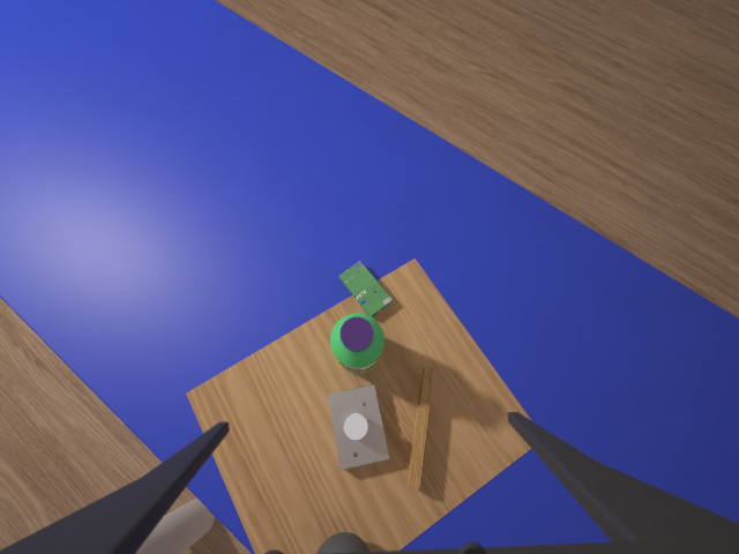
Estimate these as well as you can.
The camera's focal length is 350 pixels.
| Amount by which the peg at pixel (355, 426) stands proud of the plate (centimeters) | 2.4 cm |
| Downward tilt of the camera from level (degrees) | 70 degrees |
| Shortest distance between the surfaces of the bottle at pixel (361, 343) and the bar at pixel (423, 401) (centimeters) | 5.0 cm |
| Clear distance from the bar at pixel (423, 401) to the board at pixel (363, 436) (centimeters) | 2.3 cm |
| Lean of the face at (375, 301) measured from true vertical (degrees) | 89 degrees |
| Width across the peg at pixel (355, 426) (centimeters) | 2.4 cm |
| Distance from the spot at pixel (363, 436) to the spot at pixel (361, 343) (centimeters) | 10.5 cm |
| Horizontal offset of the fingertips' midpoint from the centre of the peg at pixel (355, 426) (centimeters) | 1.8 cm |
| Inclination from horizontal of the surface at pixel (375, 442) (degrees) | 0 degrees |
